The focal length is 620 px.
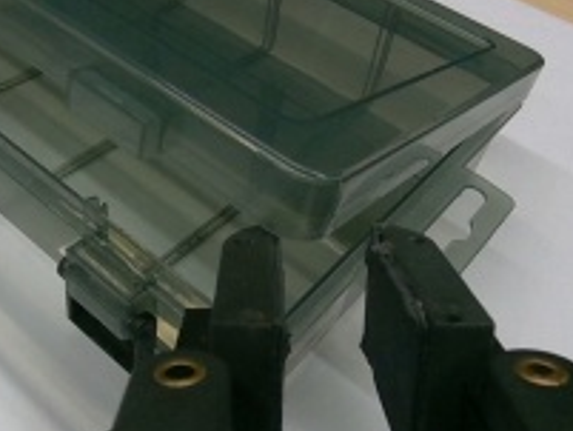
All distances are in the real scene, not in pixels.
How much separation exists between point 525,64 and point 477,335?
0.141 meters

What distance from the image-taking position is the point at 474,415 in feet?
0.241

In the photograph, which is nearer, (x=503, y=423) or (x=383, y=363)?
(x=503, y=423)

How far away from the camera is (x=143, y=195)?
193 millimetres

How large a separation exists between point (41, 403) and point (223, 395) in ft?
0.325

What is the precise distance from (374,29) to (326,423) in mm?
135

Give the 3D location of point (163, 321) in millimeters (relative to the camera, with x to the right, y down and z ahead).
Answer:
(-27, 23, 134)

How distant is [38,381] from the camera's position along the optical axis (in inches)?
5.85

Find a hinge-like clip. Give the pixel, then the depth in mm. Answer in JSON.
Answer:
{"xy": [101, 278], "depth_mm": 133}

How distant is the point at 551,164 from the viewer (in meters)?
0.233

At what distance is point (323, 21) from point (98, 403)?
15.4 cm

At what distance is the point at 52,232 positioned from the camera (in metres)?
0.161

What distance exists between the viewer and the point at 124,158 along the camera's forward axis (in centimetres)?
20.3

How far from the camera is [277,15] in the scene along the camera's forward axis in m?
0.241

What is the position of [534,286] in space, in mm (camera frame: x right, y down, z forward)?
(76, 22, 192)

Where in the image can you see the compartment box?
(238, 55)

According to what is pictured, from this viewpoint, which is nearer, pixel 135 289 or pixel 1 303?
pixel 135 289

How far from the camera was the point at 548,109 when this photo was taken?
257mm

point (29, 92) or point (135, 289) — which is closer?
point (135, 289)
